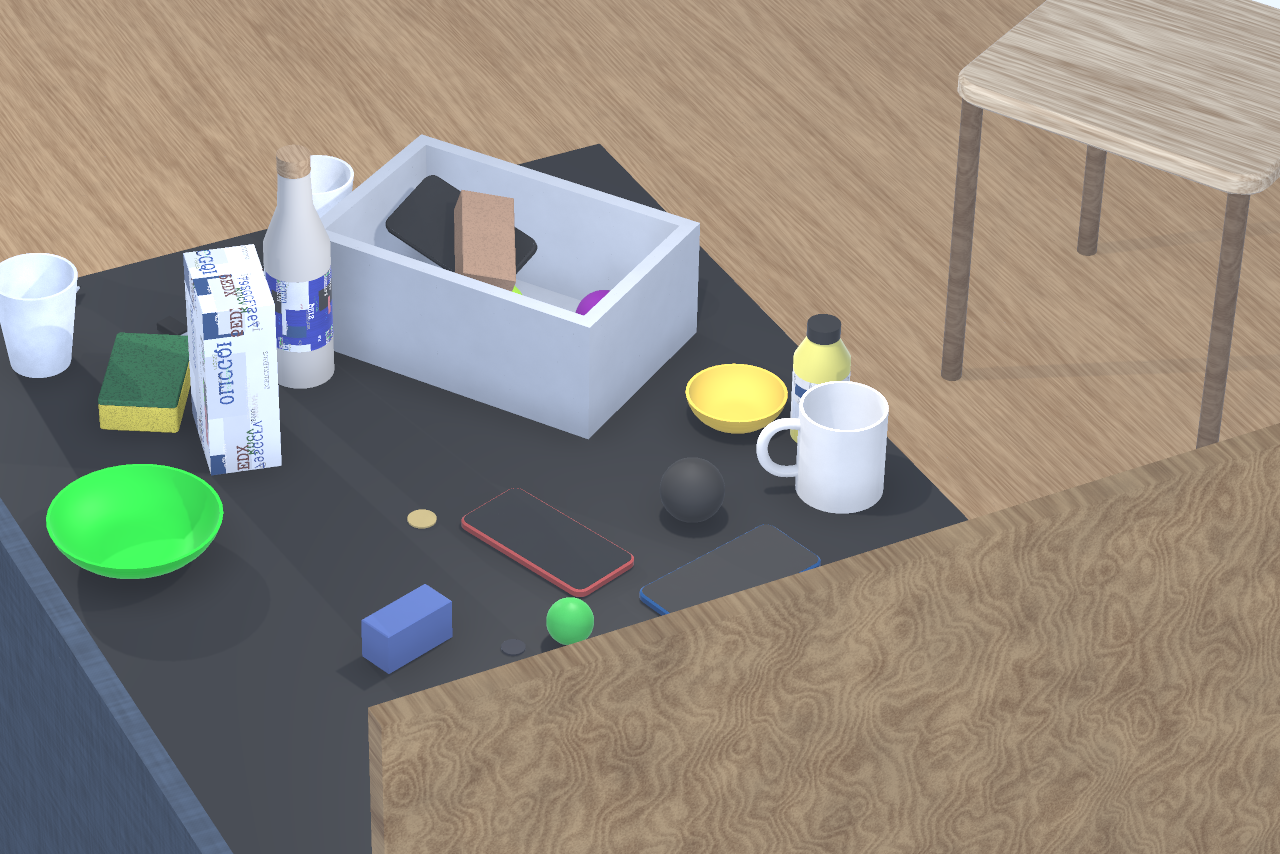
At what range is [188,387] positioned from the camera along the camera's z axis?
3.522 meters

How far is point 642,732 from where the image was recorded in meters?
2.529

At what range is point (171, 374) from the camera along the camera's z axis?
3.493 meters

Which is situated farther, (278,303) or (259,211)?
(259,211)

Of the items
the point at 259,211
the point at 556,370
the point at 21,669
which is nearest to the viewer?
the point at 21,669

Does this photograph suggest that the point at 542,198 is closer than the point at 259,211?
Yes

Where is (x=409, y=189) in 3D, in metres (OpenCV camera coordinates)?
(-0.216, -0.223, 3.654)

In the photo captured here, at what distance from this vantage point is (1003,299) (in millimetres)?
5396

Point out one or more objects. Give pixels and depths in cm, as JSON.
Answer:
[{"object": "mug", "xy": [835, 447], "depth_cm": 335.7}, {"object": "bottle", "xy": [299, 276], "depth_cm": 346.6}]

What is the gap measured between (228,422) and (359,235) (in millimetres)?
282

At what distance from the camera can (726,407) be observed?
351.8 centimetres

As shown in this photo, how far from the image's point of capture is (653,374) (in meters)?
3.565

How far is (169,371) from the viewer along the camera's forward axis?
3496 mm

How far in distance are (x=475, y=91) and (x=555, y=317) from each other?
96.24 inches

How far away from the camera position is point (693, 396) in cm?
350.6

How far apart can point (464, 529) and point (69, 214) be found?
2.296m

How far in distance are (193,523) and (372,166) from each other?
2.346m

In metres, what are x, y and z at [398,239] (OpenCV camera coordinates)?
(-0.227, -0.176, 3.665)
